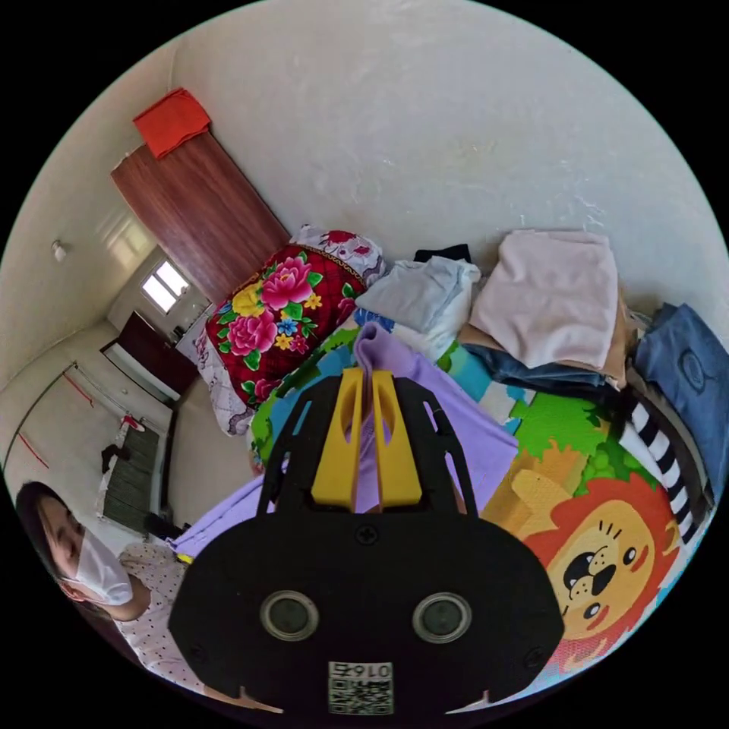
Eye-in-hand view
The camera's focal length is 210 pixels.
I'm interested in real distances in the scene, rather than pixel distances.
From point (282,315) to point (304,356) it is two hundred seventeen millimetres.
The distance from the camera to point (176,425) is three thousand four hundred forty-one millimetres.
From the lens, point (250,285) is about one thousand sixty-one millimetres away.
Between point (177,309) and point (304,356), the one lying at greater depth is point (177,309).
